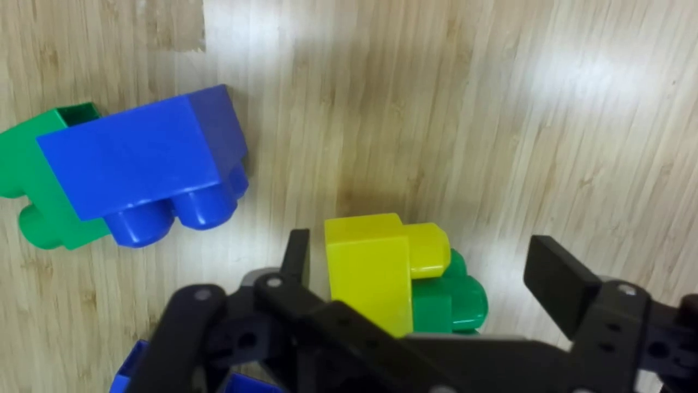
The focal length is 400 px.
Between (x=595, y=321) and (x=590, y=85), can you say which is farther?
(x=590, y=85)

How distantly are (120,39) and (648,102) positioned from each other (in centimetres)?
27.9

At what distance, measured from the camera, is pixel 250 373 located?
26.6 cm

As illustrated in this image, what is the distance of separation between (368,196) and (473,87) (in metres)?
0.082

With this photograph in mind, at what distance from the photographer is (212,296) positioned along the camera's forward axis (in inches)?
4.18

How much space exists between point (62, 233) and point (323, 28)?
16.2 cm

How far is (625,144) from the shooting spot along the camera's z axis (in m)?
0.226

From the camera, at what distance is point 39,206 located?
18.8 cm

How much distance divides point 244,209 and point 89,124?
95 mm

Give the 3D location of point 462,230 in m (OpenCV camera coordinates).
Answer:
(0.068, 0.019, 0.240)

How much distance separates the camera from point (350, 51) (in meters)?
0.205

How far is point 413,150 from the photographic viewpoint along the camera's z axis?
0.223 metres

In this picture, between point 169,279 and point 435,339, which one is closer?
point 435,339

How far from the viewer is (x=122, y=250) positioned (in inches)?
9.20

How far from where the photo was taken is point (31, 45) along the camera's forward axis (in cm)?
19.9

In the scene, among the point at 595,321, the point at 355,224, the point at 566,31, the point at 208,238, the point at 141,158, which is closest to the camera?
the point at 595,321

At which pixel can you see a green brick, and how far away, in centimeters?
(41, 180), 18.5 centimeters

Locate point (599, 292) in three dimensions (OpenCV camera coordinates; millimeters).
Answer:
(73, 27, 117)
